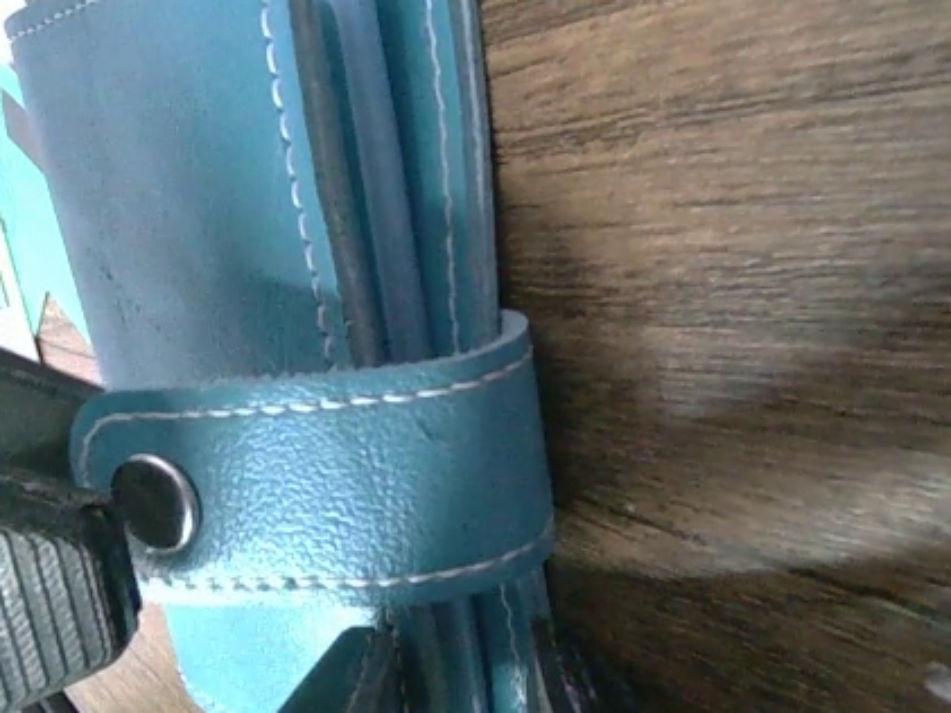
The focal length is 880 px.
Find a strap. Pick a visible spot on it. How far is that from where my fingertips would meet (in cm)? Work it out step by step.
Where the fingertips would meet: pixel (466, 678), depth ~ 9.5 cm
Strap: pixel (373, 486), depth ~ 7.5 cm
Ahead = object depth - fingertip depth = 7.5 - 9.5 = -2.0 cm
Right of the fingertips ~ -0.8 cm
Down from the fingertips ~ -2.4 cm
Straight-line distance = sqrt(ahead**2 + right**2 + down**2) = sqrt((-2.0)**2 + (-0.8)**2 + (-2.4)**2) = 3.2 cm
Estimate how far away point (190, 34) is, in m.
0.09
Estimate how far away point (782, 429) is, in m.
0.07
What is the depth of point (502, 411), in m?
0.08
